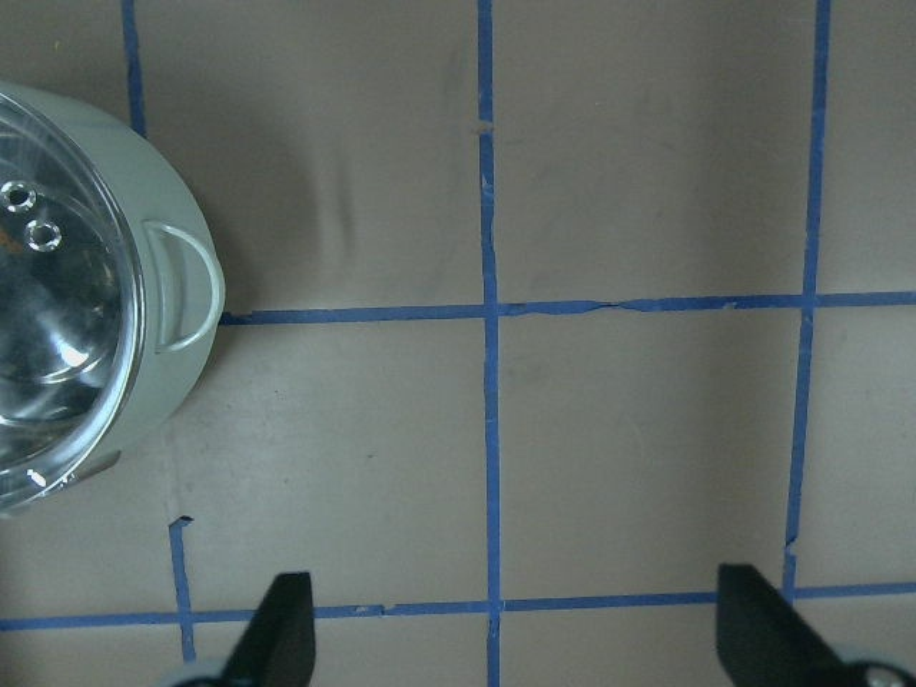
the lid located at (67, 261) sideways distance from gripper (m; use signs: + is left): 0.270
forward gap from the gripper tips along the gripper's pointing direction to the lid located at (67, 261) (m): 0.285
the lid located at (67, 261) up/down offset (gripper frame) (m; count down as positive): -0.081
